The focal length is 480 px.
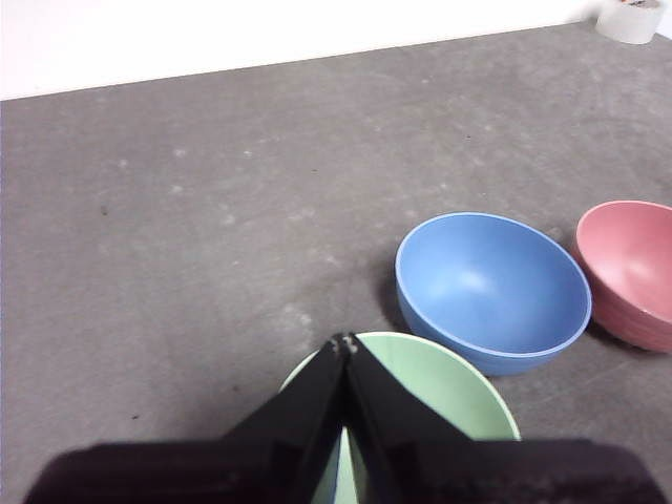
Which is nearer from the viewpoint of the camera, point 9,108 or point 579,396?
point 579,396

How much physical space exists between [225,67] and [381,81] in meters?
0.25

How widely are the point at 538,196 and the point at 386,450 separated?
0.56 meters

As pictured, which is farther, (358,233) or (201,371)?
(358,233)

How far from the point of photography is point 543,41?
0.92 m

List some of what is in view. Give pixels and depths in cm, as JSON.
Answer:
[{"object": "white tape roll", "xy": [630, 18], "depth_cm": 94.1}, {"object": "green bowl", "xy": [441, 393], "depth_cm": 32.9}]

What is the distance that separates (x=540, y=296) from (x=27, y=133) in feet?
2.09

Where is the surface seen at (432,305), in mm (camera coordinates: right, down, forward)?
(80, 47, 431)

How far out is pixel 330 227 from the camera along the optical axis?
517 mm

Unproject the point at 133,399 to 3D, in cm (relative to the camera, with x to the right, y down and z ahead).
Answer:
(-16.1, 11.3, 36.7)

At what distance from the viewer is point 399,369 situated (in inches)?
13.36

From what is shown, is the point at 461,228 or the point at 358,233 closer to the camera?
the point at 461,228

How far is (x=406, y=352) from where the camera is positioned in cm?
33.3

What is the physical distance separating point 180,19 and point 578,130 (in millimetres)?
588

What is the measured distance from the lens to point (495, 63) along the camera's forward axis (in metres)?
0.84

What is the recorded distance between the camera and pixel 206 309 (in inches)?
16.96

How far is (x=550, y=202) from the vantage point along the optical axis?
56.9 centimetres

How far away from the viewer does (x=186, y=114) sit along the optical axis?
0.67 metres
